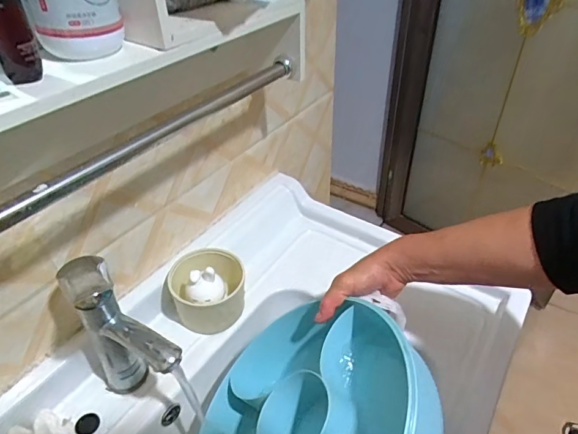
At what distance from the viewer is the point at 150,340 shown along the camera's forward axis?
439 mm

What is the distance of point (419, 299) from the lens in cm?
62.4

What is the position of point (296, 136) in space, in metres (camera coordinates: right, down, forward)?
(0.017, -0.153, 0.815)

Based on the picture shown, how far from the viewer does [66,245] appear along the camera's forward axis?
47.5 cm

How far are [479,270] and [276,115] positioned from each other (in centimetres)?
42.5

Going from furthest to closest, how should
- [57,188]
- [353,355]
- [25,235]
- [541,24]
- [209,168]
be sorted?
[541,24], [209,168], [353,355], [25,235], [57,188]

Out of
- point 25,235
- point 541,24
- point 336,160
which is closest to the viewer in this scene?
point 25,235

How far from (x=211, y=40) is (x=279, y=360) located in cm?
38.1

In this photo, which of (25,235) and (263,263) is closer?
(25,235)

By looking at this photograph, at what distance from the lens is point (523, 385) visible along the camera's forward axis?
1.278m

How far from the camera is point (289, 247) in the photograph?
71.0 cm

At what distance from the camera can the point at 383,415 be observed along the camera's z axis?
454 millimetres

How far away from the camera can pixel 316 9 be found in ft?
2.287

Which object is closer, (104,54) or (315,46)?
(104,54)

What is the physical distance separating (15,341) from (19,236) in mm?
115

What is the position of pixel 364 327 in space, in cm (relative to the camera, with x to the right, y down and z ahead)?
(8.9, 13.0, 49.7)

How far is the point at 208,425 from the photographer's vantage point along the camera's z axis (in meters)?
0.507

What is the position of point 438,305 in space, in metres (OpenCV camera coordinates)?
(0.220, 0.130, 0.618)

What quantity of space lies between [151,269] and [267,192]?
23.3 centimetres

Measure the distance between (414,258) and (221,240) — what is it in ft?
1.024

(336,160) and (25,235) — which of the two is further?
(336,160)

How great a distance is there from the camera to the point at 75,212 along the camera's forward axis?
472 millimetres

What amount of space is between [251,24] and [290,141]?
0.364m
